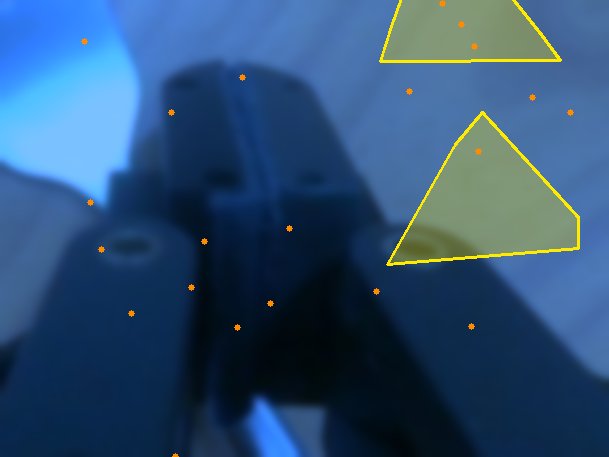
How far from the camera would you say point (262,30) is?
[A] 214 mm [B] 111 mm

[B] 111 mm

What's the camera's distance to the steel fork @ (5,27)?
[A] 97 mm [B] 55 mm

[A] 97 mm

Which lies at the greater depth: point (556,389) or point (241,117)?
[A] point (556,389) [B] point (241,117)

[B] point (241,117)

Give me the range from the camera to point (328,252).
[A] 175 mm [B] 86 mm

[B] 86 mm

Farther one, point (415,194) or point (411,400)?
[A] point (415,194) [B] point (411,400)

[A] point (415,194)

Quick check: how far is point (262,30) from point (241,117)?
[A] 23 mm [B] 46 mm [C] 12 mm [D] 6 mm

[A] 23 mm

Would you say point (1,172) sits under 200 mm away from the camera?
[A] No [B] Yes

[B] Yes

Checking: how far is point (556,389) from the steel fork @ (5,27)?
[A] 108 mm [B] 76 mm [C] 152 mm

[B] 76 mm

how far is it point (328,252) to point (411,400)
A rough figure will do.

21 mm

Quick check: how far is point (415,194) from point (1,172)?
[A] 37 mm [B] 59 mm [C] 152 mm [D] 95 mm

[B] 59 mm

